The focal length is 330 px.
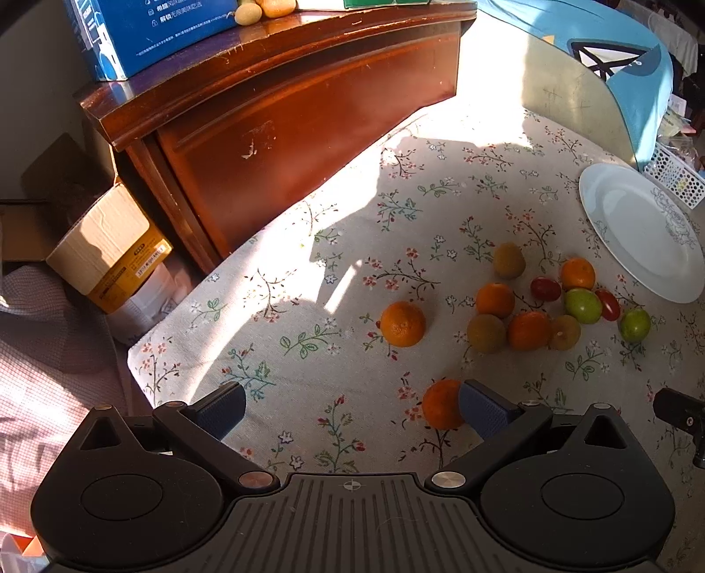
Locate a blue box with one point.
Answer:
(146, 31)

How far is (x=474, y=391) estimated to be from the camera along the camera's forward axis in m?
0.12

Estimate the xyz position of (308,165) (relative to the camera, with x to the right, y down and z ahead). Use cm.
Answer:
(-4.6, -14.1, 31.1)

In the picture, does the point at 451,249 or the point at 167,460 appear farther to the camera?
the point at 451,249

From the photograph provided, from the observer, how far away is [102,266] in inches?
11.53

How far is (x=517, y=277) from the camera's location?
25.3 cm

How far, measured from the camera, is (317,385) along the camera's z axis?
220 millimetres

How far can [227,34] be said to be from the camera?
0.20m

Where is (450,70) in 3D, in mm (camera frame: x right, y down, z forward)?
(145, -348, 384)

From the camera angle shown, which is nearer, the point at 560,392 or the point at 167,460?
the point at 167,460

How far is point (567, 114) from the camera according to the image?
344mm

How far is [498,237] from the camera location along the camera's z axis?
0.28 metres

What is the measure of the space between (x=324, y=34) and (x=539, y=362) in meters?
0.31

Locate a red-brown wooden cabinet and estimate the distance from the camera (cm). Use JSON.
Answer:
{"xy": [308, 115], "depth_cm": 26.9}

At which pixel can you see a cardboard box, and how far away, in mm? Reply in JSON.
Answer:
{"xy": [105, 246], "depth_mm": 287}

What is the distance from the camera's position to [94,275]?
288 mm

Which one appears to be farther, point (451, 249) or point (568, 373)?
point (451, 249)

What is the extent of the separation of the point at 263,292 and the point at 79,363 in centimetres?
26.6

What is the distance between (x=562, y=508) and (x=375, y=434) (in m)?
0.16

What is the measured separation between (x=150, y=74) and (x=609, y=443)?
33.2 centimetres
